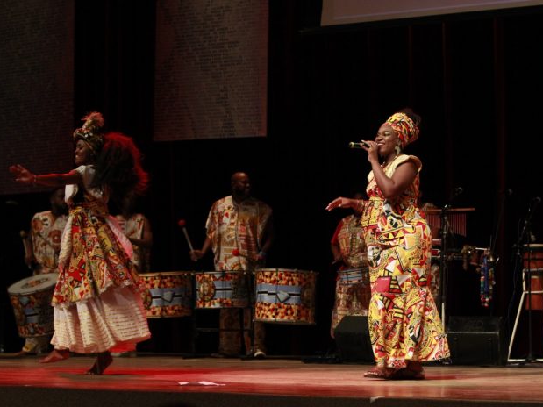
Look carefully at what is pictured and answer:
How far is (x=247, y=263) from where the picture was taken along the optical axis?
14174mm

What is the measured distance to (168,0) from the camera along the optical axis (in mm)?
16150

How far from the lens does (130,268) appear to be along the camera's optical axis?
9.16 m

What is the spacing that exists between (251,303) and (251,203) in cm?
115

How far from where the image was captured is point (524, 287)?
41.3 feet

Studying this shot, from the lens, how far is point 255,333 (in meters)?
13.9

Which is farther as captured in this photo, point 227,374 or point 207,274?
point 207,274

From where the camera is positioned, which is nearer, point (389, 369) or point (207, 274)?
point (389, 369)

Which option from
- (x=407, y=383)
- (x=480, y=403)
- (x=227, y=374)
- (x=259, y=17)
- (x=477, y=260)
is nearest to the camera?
(x=480, y=403)

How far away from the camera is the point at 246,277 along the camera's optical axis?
1350cm

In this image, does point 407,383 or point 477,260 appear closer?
point 407,383

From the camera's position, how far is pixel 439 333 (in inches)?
325

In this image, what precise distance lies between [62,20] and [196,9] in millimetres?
1866

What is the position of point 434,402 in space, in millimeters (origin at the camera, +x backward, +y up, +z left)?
(-5670, -671, -551)

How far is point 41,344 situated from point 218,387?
8.05 meters

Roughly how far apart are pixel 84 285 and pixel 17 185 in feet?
27.3

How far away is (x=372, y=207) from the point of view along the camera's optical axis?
8.53 metres

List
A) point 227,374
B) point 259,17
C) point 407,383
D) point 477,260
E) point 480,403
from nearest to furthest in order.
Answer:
1. point 480,403
2. point 407,383
3. point 227,374
4. point 477,260
5. point 259,17

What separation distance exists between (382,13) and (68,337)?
515 centimetres

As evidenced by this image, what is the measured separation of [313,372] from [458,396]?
3742 millimetres

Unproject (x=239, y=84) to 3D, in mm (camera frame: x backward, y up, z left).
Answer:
(-15270, 1081, 295)

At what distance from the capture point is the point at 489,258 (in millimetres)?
12267

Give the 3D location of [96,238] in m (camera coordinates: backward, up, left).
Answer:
(-9.02, -0.19, 0.94)
